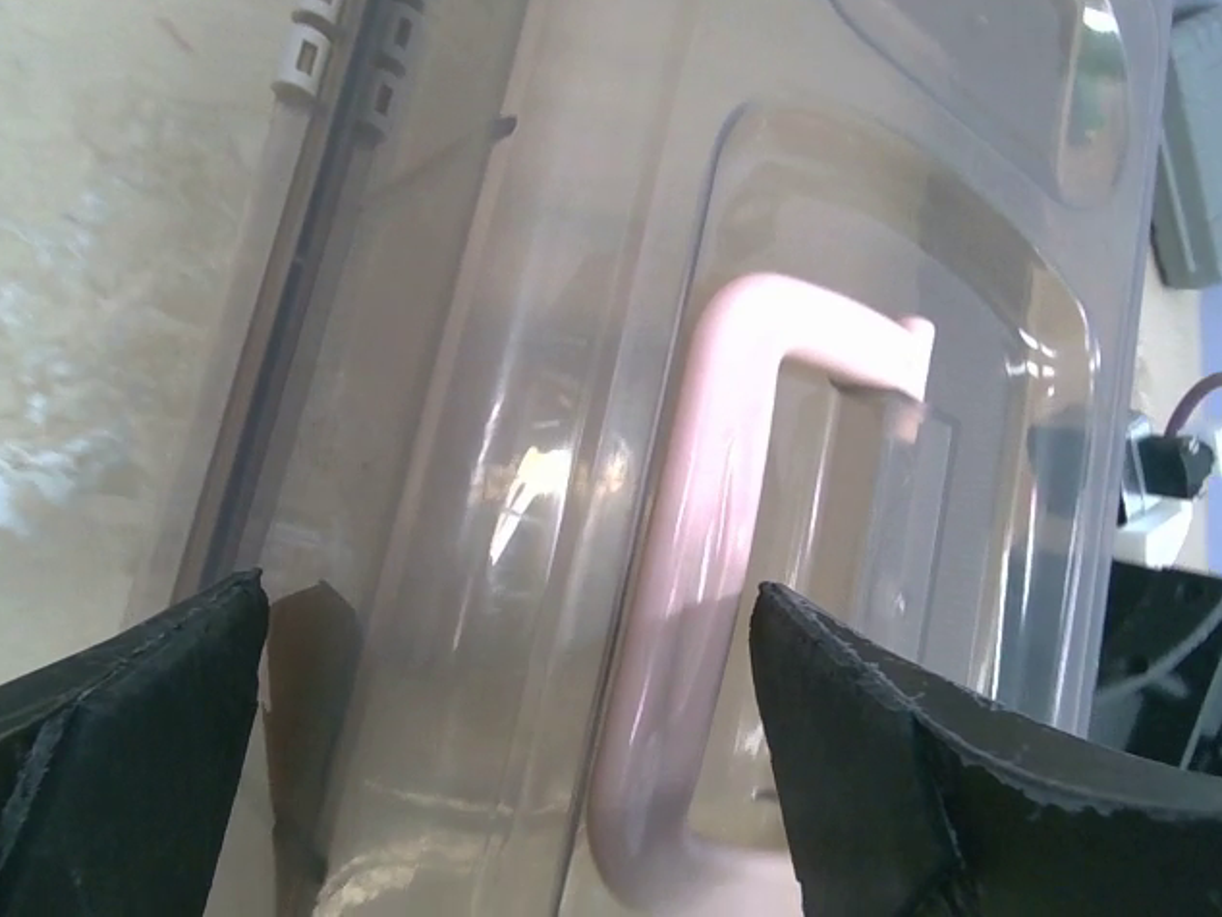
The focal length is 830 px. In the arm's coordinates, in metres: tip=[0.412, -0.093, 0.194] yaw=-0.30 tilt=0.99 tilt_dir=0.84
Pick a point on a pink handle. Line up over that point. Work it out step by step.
Pink handle: pixel (701, 572)
Spot straight below the gripper: (512, 597)
Gap right in the picture ≈ 0.017 m
Gap up in the picture ≈ 0.006 m
Picture right, in the arm's axes = (cos(yaw), sin(yaw)) = (cos(-0.30), sin(-0.30)) = (0.955, -0.296)
Picture up, in the arm's axes = (-sin(yaw), cos(yaw)) = (0.296, 0.955)
Move = gap right × picture right + gap up × picture up = 0.017 × (0.955, -0.296) + 0.006 × (0.296, 0.955) = (0.018, 0.001) m
Goal = tip + move = (0.412, -0.093) + (0.018, 0.001) = (0.430, -0.092) m
Length of the move = √(0.018² + 0.001²) = 0.018 m
Lined up before moving (within 0.02 m)? 0.018 < 0.02, so yes
